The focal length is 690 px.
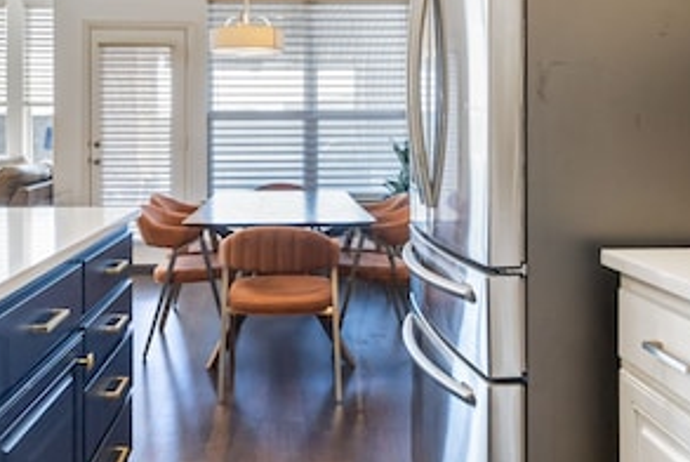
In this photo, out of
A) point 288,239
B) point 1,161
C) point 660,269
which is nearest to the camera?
point 660,269

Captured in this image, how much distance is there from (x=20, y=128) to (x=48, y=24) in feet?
3.83

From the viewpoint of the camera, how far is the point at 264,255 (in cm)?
279

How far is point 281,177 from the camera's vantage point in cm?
584

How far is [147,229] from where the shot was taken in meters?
3.56

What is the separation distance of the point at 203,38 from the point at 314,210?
8.41ft

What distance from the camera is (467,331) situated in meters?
1.61

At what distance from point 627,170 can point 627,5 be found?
0.35m

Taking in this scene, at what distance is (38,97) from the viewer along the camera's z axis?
23.4 feet

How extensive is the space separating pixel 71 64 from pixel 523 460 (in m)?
5.01

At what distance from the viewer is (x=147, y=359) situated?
3.51m

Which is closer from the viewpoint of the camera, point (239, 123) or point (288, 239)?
point (288, 239)

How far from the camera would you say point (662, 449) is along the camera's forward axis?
4.33ft

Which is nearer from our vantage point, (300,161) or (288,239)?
(288,239)

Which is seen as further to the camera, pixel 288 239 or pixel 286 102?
pixel 286 102

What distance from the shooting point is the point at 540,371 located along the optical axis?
151 centimetres

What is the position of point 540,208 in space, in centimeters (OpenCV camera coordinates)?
(41, -5, 148)

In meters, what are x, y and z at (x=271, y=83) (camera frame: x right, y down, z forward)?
(-0.63, -1.26, 5.71)

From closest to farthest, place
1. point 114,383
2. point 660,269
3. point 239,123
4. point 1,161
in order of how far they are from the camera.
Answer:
point 660,269 < point 114,383 < point 239,123 < point 1,161

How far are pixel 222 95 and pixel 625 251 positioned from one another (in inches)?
183

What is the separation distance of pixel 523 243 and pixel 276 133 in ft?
14.8

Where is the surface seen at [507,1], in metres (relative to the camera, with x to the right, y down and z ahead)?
(0.34, -0.49, 1.43)

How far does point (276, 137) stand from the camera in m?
5.79
